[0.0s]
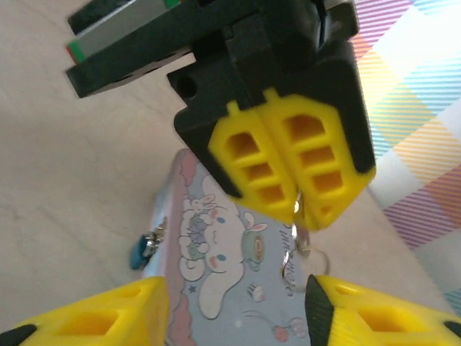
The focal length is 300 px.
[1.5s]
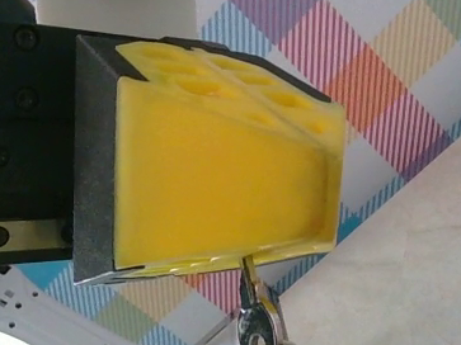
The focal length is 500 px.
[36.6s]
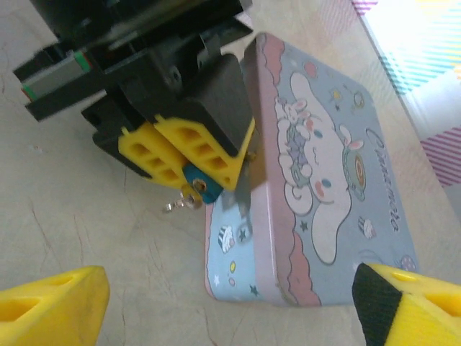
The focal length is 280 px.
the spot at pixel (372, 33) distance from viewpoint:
20.8 inches
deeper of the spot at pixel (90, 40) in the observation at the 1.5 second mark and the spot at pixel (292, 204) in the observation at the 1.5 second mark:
the spot at pixel (90, 40) in the observation at the 1.5 second mark
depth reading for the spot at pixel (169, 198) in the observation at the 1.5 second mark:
3.3 inches
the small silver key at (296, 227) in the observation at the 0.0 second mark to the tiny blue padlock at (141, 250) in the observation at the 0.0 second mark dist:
7.6 inches
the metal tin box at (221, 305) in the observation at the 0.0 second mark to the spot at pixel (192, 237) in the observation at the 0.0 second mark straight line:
2.2 inches
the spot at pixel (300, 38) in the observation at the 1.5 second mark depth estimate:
26.5 inches
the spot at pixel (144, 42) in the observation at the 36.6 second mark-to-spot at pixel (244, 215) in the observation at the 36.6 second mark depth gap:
2.1 inches
